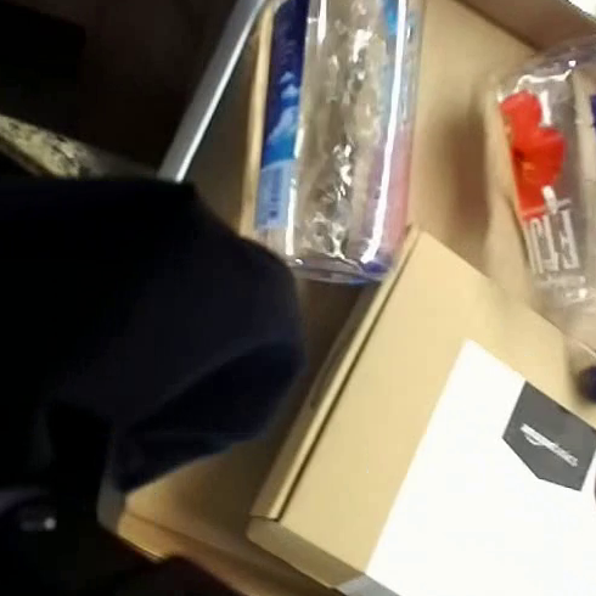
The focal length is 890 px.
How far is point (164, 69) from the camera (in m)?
1.29
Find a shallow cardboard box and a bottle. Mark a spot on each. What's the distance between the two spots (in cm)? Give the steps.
Shallow cardboard box: at (499, 16), depth ≈ 46.0 cm
Bottle: at (331, 217), depth ≈ 39.0 cm
Gap in the image plane ≈ 14.9 cm
Depth gap = 46.0 − 39.0 = 7.0 cm
Straight-line distance = √(gap in the image plane² + depth gap²) = √(14.9² + 7.0²) = 16.5 cm
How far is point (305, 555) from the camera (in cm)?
40.9
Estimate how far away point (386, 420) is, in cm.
41.7
